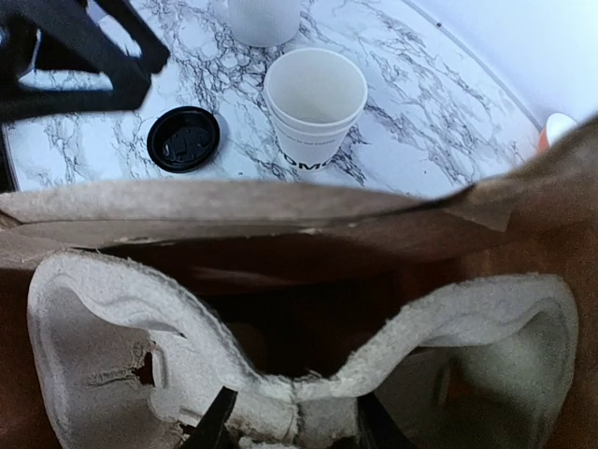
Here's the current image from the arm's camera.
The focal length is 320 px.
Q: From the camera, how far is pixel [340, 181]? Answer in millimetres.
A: Roughly 372 mm from the viewpoint.
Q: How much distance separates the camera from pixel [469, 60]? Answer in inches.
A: Looks like 17.1 in.
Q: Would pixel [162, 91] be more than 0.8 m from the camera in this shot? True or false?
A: False.
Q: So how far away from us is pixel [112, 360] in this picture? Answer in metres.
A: Close to 0.131 m.
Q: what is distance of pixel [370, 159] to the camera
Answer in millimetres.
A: Close to 379 mm.
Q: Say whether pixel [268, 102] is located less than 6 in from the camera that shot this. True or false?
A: False.
